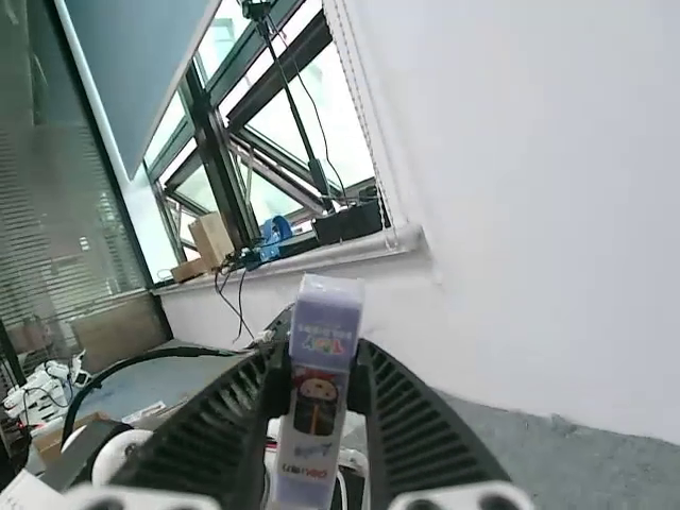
- Can you tell me which is farther away, pixel [659, 479] or pixel [615, 350]?
- The more distant is pixel [615, 350].
- Can you tell me which is farther away, pixel [77, 149] or pixel [347, 192]?
- The more distant is pixel [77, 149].
- Can you tell me which is farther away, pixel [526, 87] or pixel [18, 233]?
- The more distant is pixel [18, 233].
- So how far away from us is pixel [305, 363] in this picture?
- Somewhere near 0.123m.
